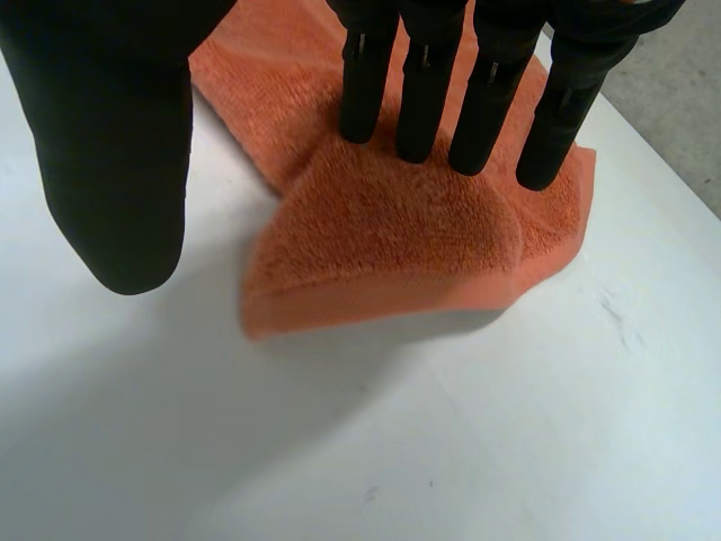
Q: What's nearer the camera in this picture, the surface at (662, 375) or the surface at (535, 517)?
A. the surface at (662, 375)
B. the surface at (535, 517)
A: B.
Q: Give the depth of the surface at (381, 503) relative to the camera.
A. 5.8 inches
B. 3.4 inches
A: A.
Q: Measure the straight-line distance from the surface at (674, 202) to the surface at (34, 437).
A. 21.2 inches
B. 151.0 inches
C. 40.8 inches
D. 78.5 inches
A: A.
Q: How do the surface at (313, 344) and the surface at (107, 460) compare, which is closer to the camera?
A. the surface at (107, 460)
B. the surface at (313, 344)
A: A.
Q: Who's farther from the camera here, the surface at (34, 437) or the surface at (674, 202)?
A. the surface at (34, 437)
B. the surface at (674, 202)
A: B.
